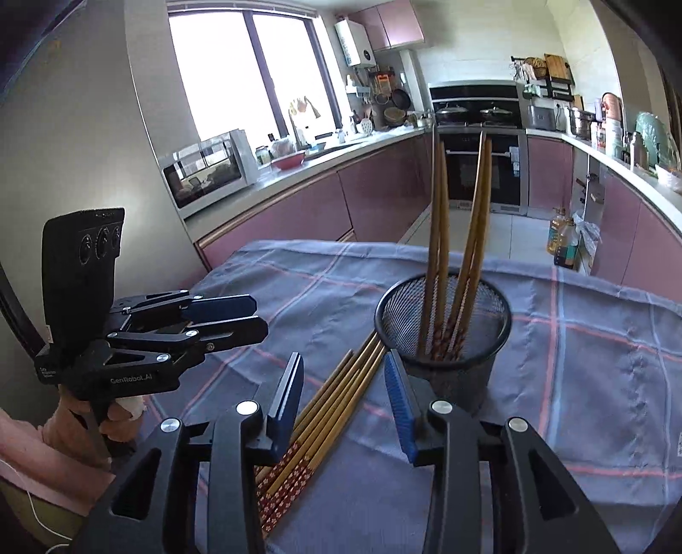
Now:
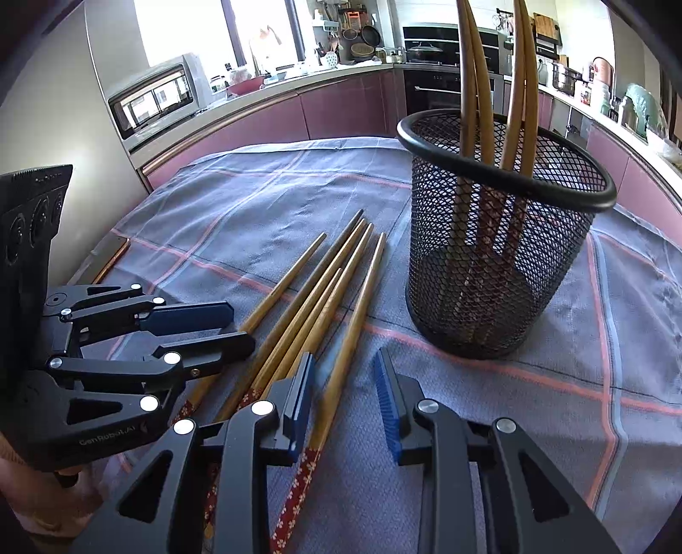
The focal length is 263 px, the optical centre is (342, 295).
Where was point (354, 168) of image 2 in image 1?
[375, 279]
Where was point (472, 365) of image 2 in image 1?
hidden
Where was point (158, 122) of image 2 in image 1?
[209, 195]
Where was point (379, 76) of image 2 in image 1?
[411, 143]
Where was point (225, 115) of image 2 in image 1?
[271, 195]
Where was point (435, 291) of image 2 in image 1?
hidden
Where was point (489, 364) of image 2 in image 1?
hidden
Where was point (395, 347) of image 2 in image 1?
[381, 421]
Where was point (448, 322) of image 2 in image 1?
hidden
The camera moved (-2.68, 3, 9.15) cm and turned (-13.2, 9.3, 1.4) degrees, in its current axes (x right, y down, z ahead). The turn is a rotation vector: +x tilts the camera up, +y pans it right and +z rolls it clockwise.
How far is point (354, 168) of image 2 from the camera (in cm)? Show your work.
Match in image 1: (375, 279)
Lens distortion: too large to triangulate
Depth by eye ≈ 25.1 cm
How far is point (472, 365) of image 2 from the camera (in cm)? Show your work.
Match in image 1: hidden, so can't triangulate
Depth by eye ≈ 11.5 cm
